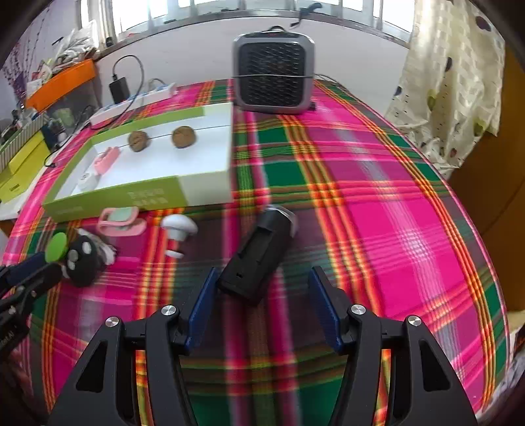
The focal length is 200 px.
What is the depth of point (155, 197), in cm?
14.8
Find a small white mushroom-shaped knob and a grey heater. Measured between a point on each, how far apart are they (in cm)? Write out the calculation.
Small white mushroom-shaped knob: pixel (179, 226), depth: about 13.0 cm
Grey heater: pixel (272, 62), depth: about 21.0 cm
Difference across the image: about 22.7 cm
Depth difference = 21.0 - 13.0 = 8.0 cm
Straight-line distance = sqrt(difference across the image^2 + depth difference^2) = sqrt(22.7^2 + 8.0^2) = 24.1 cm
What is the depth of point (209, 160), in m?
0.202
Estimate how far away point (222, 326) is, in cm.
10.9
